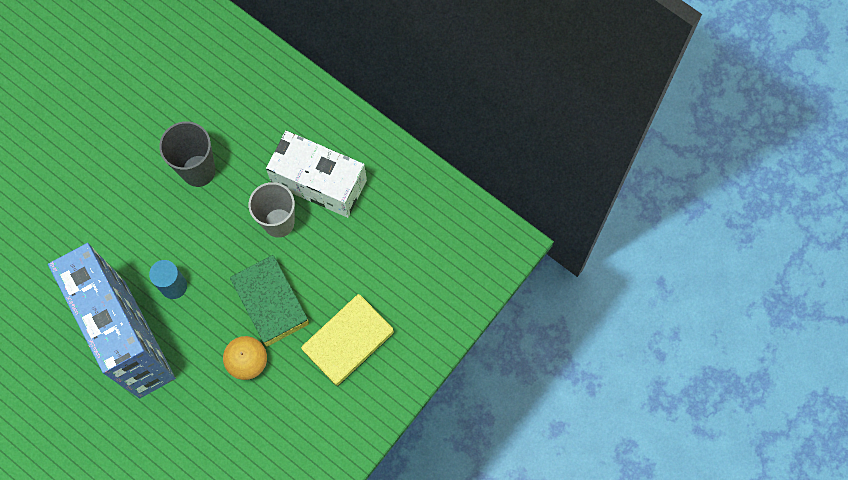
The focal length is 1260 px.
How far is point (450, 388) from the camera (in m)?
2.615
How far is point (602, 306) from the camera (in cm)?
266.2
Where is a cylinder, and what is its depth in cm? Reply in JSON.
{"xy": [168, 279], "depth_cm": 177.8}
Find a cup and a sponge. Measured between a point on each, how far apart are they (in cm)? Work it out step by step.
Cup: at (188, 152), depth ~ 188.5 cm
Sponge: at (269, 300), depth ~ 181.0 cm
Difference across the image ~ 25.5 cm
Depth difference = 188.5 - 181.0 = 7.5 cm
Straight-line distance = sqrt(difference across the image**2 + depth difference**2) = sqrt(25.5**2 + 7.5**2) = 26.6 cm
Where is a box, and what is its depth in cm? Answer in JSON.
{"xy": [111, 321], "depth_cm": 162.0}
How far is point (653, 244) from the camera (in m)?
2.699
